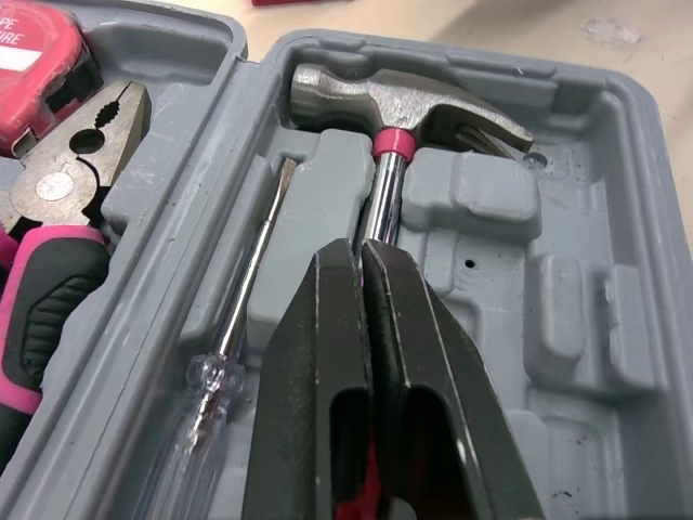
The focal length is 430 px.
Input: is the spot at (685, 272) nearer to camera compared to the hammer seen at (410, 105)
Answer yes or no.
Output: Yes
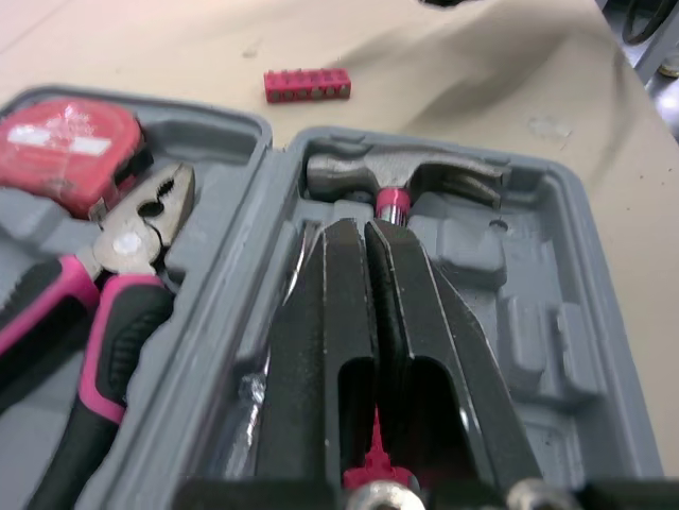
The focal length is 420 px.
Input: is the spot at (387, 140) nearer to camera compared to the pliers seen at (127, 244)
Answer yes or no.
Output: No
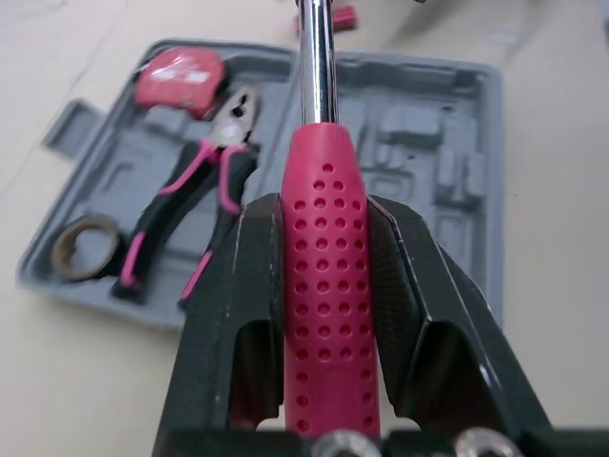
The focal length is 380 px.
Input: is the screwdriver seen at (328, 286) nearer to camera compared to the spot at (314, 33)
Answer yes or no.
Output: Yes
